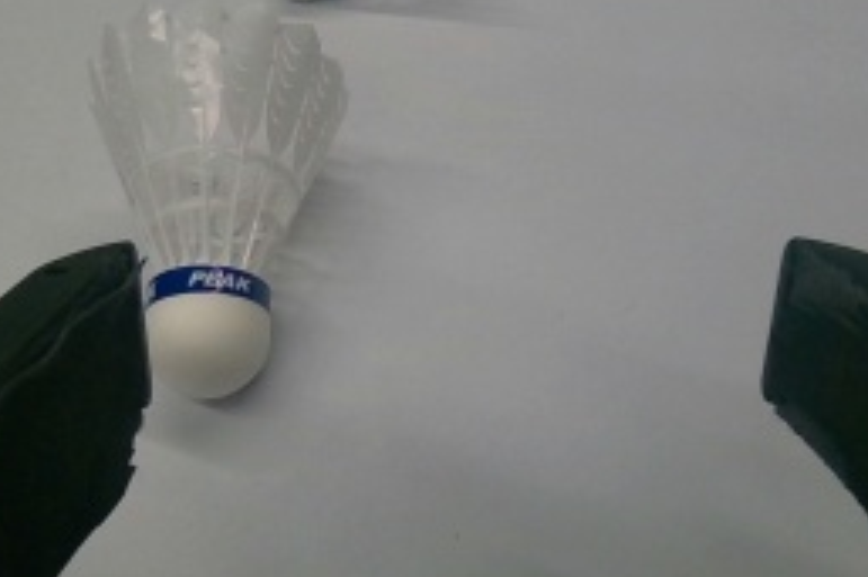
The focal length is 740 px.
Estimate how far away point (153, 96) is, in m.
0.156
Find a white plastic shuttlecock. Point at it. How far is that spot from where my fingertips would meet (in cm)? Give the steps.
Where the fingertips would meet: at (452, 268), depth: about 11.2 cm
White plastic shuttlecock: at (217, 86), depth: about 15.5 cm
Ahead = object depth - fingertip depth = 15.5 - 11.2 = 4.3 cm
Right of the fingertips: about -4.6 cm
Down from the fingertips: about -3.6 cm
Straight-line distance = sqrt(ahead^2 + right^2 + down^2) = sqrt(4.3^2 + (-4.6)^2 + (-3.6)^2) = 7.3 cm
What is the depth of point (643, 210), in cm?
18.6
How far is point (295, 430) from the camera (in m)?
0.150
